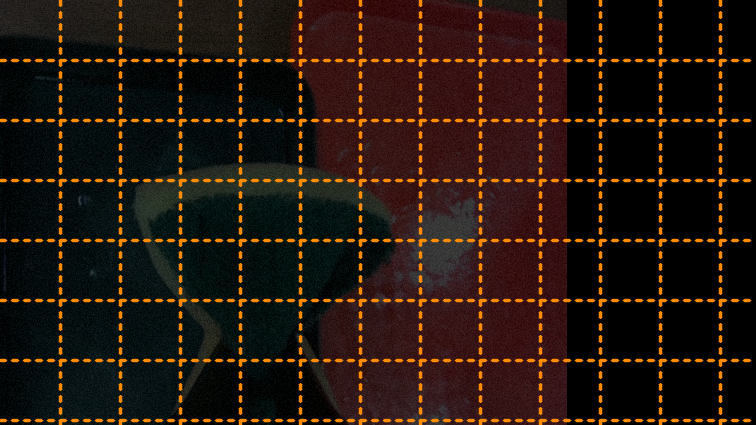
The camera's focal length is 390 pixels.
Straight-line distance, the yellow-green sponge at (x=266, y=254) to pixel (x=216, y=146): 187 millimetres.
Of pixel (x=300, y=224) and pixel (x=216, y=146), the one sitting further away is pixel (x=216, y=146).
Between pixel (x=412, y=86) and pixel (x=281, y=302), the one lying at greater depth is pixel (x=412, y=86).
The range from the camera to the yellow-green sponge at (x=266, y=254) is 78 millimetres.
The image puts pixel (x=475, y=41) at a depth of 331 millimetres.
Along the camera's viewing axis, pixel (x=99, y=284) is 226 millimetres out.
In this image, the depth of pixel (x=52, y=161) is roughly 220 millimetres.
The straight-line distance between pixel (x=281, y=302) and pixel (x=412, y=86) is 278 millimetres.
